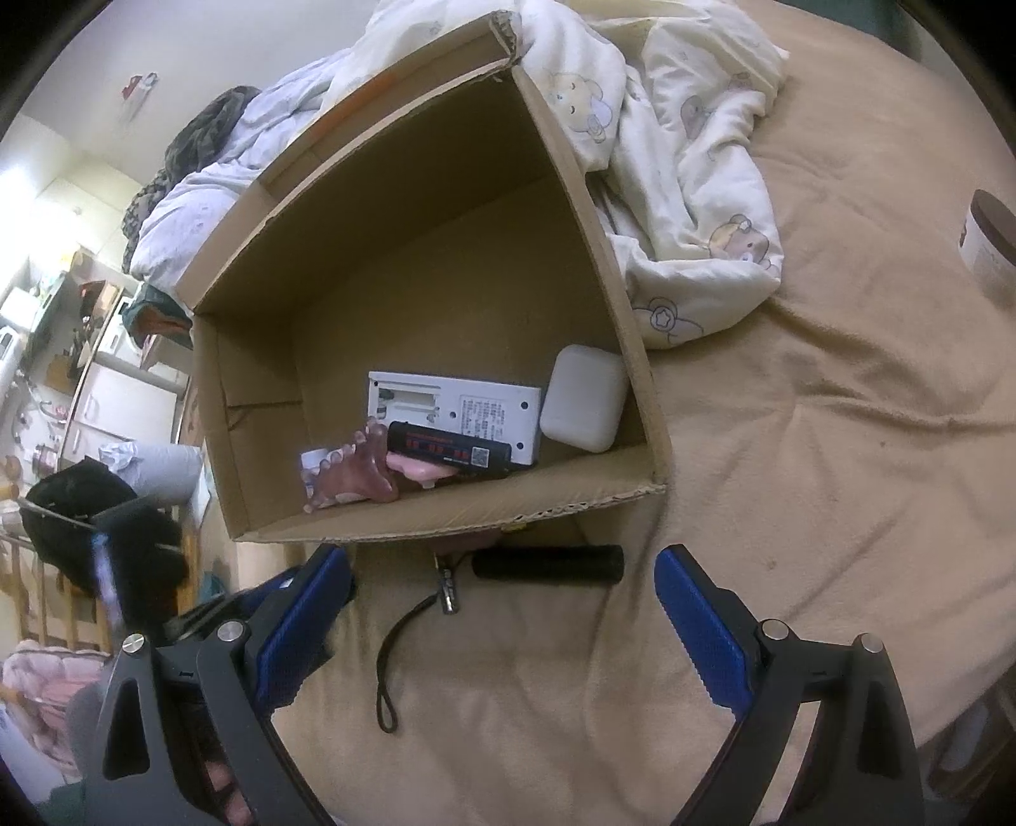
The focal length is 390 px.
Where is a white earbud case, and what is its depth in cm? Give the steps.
Position in the image: (585, 396)
Edge pixels: (571, 446), (600, 349)
Span in the image = √((600 - 571)² + (446 - 349)²) = 101 px
Physical span ≈ 5.4 cm
Distance = focal length · physical span / span in the image = 390 · 5.4 / 101 = 20.9 cm
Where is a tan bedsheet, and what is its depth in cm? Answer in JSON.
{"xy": [825, 445], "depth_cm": 15.2}
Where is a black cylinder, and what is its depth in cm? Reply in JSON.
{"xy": [552, 563], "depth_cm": 20.2}
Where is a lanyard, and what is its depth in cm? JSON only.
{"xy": [383, 652], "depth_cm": 23.1}
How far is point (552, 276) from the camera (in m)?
0.213
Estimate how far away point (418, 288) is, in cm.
25.0
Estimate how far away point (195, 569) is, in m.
1.054
